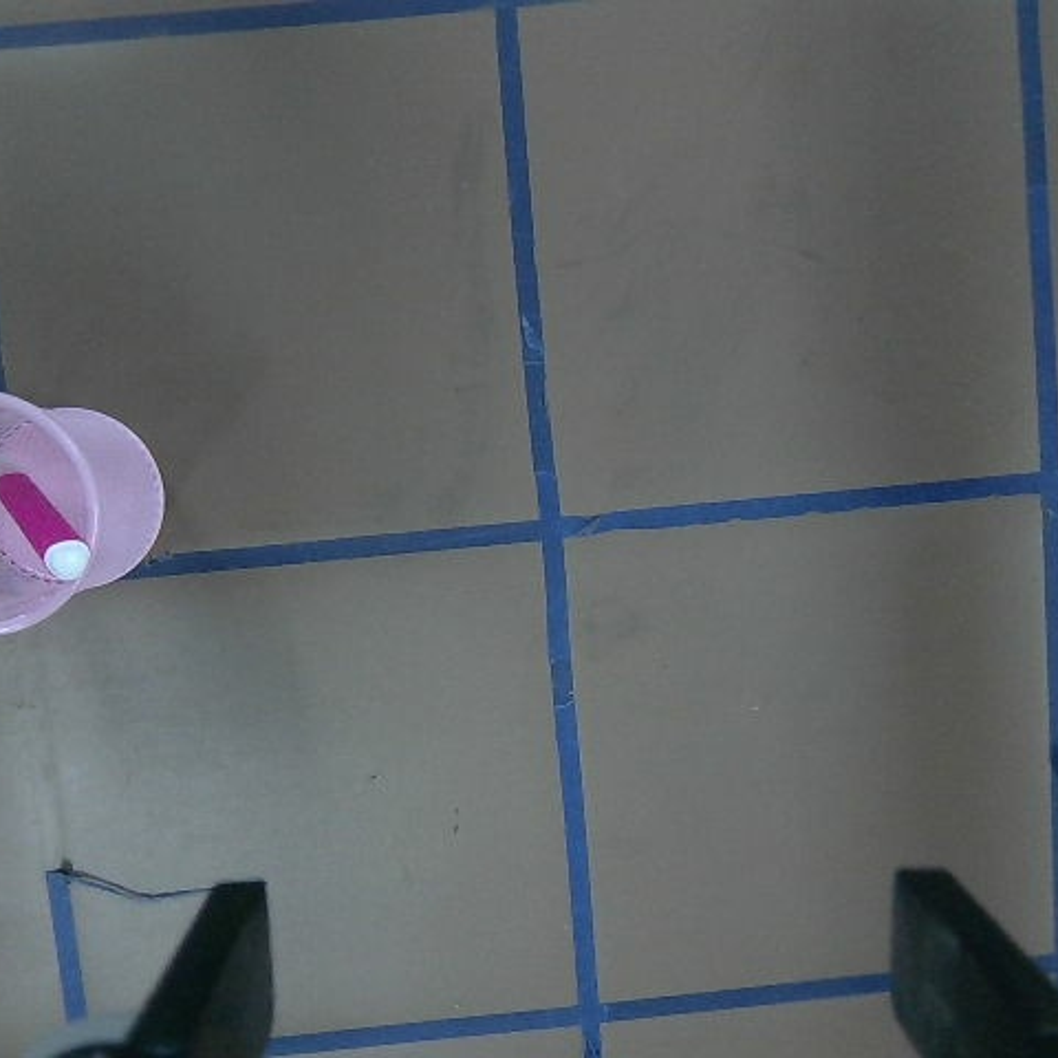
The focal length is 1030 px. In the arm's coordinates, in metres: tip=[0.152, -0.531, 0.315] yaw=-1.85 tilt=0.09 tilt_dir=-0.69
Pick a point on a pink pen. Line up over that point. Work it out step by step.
Pink pen: at (65, 552)
Going straight down, the gripper lands at: (503, 630)
Error right in the image ~ -0.157 m
Error up in the image ~ 0.047 m
Image right, in the arm's axes = (cos(yaw), sin(yaw)) = (cos(-1.85), sin(-1.85)) = (-0.276, -0.961)
Image up, in the arm's axes = (-sin(yaw), cos(yaw)) = (0.961, -0.276)
Move = error right * image right + error up * image up = -0.157 * (-0.276, -0.961) + 0.047 * (0.961, -0.276) = (0.088, 0.138) m
Goal = tip + move = (0.152, -0.531) + (0.088, 0.138) = (0.240, -0.393) m
Distance to move = sqrt(0.088**2 + 0.138**2) = 0.164 m
Lined up to begin with (within 0.02 m)? 0.164 >= 0.02, so no
